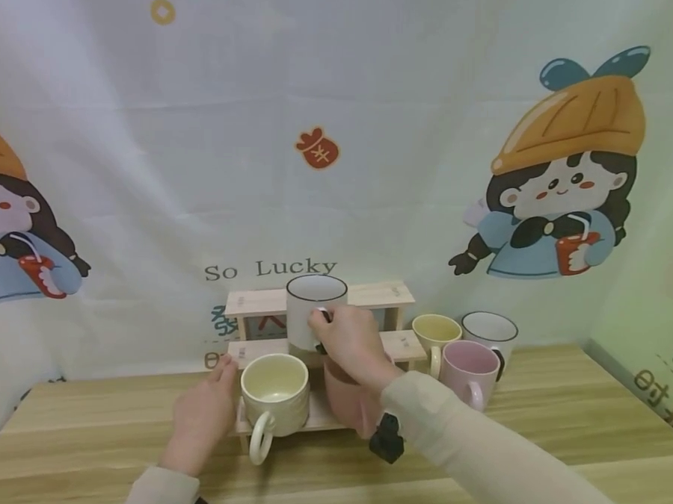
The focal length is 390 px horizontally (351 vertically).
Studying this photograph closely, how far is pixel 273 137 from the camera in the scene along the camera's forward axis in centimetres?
50.9

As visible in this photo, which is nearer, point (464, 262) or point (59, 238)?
point (59, 238)

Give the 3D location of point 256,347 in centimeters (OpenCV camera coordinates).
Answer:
(-12.5, 16.5, 58.6)

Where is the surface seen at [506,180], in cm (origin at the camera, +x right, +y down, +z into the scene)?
(23.7, -11.2, 57.5)

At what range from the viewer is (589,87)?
0.514 m

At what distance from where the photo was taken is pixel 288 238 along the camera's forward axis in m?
0.596

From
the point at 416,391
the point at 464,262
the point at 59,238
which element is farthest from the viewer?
the point at 464,262

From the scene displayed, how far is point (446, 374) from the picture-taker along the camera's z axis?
0.612 m

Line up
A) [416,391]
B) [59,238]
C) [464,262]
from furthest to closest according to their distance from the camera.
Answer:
[464,262], [59,238], [416,391]

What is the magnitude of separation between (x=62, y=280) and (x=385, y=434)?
520mm

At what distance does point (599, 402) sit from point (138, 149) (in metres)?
0.781

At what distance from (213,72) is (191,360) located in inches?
20.68

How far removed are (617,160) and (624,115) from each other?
71 mm

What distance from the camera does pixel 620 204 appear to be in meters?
0.635

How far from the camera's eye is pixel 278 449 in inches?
21.31

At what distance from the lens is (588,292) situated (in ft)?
2.468

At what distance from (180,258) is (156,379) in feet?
0.939

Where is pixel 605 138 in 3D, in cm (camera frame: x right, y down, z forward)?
(36.2, -17.1, 56.9)

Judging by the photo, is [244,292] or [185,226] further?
[244,292]

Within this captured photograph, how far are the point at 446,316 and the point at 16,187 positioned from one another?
0.694 m

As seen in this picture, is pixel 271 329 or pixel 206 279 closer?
pixel 206 279

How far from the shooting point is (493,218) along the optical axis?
2.005 ft

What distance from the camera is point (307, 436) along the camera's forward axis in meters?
0.551
